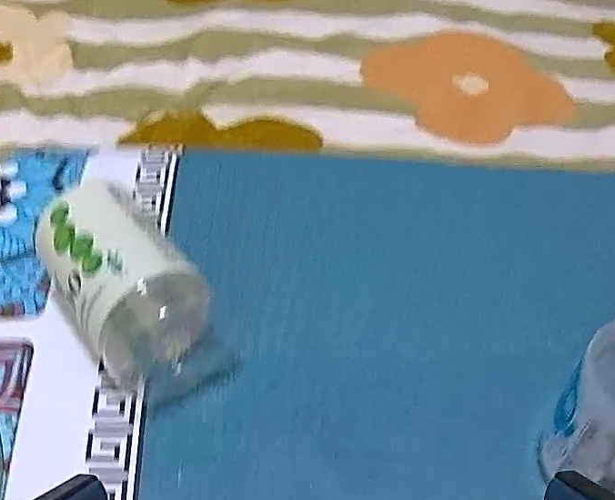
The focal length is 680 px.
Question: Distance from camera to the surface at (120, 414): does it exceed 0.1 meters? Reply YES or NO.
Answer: YES

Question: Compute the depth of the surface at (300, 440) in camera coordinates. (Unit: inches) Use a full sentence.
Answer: Seen from the camera, the surface at (300, 440) lies at a depth of 12.3 inches.

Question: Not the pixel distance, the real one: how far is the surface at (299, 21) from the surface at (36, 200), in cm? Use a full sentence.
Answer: The segment joining the surface at (299, 21) and the surface at (36, 200) has a length of 65.6 centimeters.

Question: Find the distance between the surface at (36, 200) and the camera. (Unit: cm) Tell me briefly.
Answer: The surface at (36, 200) is at a depth of 41.8 centimeters.

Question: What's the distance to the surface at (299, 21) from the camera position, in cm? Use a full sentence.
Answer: The distance from the camera to the surface at (299, 21) is 97.4 centimeters.

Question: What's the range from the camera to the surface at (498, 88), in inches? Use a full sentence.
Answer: The estimated depth of the surface at (498, 88) from the camera is 35.2 inches.

